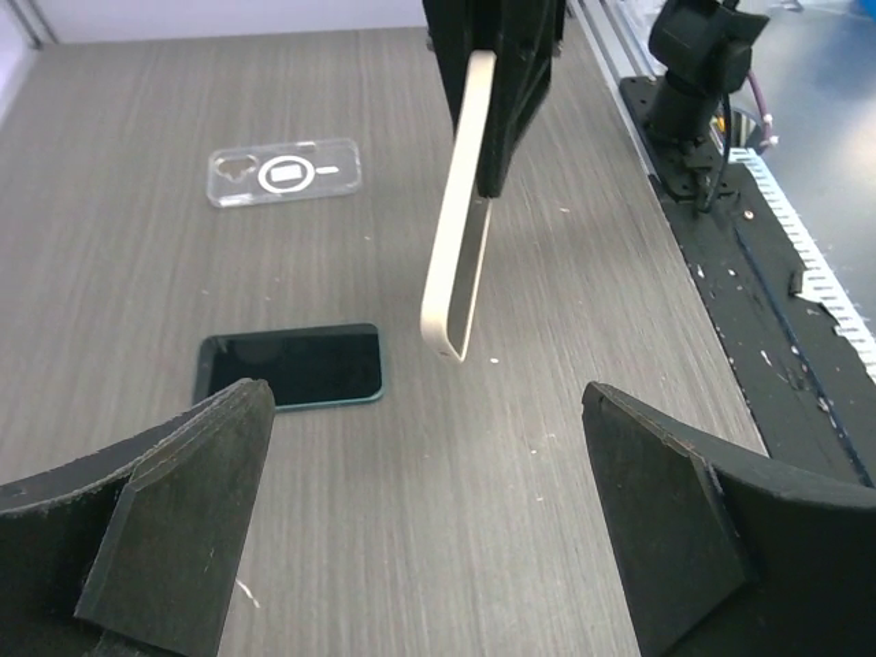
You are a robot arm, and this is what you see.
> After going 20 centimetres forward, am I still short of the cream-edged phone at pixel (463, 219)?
No
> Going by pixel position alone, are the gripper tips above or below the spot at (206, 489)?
Above
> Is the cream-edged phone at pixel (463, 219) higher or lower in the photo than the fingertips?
Higher
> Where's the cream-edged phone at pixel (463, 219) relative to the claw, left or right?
Right
